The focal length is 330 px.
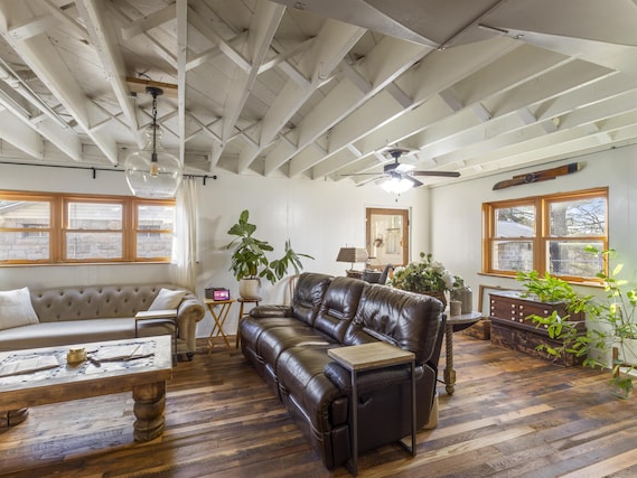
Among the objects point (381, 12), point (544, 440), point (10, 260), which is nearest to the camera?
point (381, 12)

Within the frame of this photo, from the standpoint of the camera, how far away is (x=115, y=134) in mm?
4034

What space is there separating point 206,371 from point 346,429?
208 cm

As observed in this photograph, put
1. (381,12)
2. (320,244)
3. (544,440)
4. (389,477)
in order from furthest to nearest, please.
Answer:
(320,244) > (544,440) > (389,477) > (381,12)

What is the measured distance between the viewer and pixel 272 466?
6.86ft

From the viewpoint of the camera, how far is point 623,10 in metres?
1.23

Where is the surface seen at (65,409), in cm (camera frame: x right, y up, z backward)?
(-214, -144, -277)

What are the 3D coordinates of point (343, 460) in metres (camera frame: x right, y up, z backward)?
(0.15, -1.38, -2.09)

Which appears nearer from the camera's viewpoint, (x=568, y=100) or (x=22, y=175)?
(x=568, y=100)

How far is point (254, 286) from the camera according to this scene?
4.48m

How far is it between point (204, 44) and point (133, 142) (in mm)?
2752

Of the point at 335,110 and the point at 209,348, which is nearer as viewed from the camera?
the point at 335,110

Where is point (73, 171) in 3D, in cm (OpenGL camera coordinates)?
(-322, 88, -431)

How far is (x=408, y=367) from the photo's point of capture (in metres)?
2.23

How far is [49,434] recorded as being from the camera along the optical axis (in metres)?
2.39

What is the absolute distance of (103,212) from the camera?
454cm

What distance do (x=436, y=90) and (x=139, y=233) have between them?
4.23 m

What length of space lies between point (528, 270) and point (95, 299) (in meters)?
5.90

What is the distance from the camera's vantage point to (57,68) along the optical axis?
89.5 inches

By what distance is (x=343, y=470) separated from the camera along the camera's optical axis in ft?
6.79

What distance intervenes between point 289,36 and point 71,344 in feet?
11.9

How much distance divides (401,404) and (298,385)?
707mm
